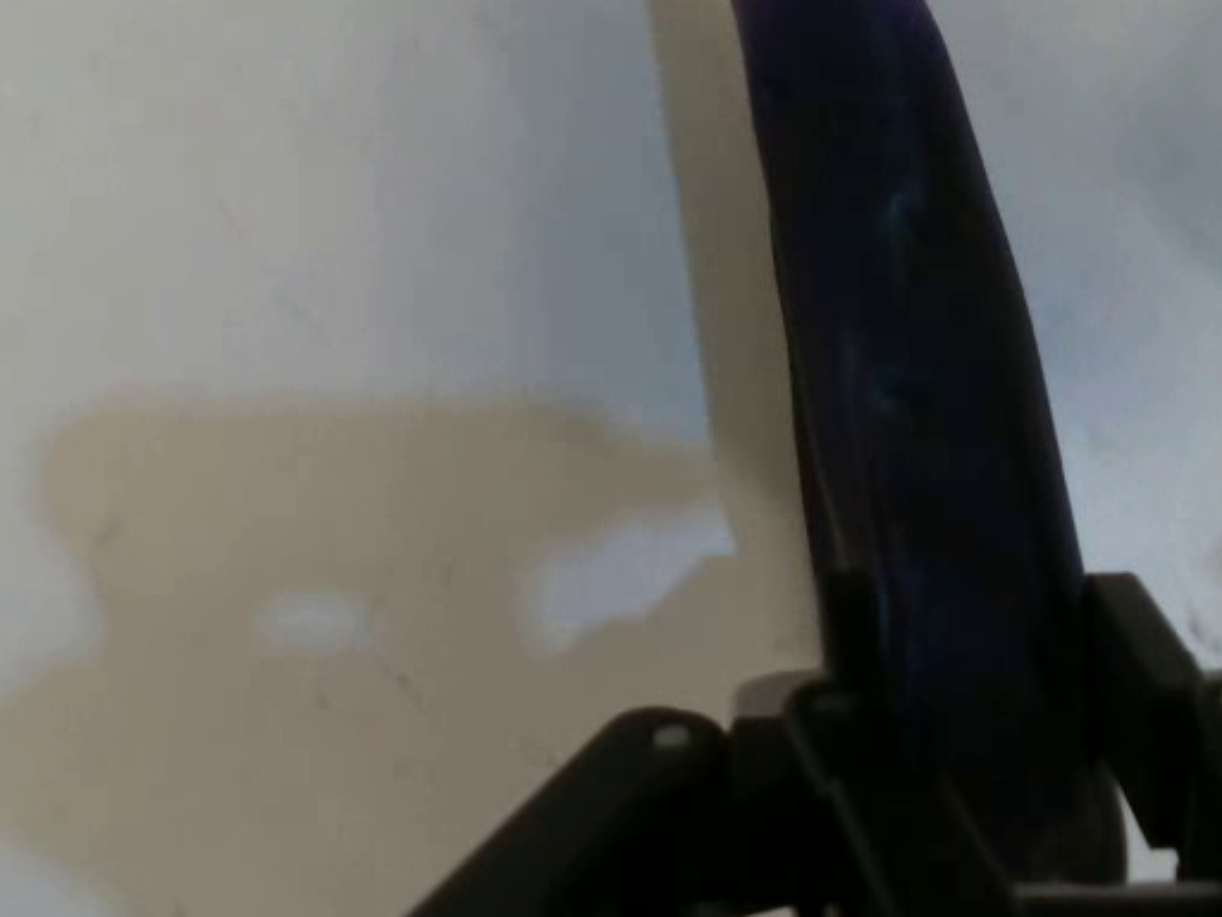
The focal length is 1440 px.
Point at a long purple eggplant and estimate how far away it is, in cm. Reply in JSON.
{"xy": [927, 440], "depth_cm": 17.2}
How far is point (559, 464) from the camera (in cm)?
24.5
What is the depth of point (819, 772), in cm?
12.3
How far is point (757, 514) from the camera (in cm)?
24.7
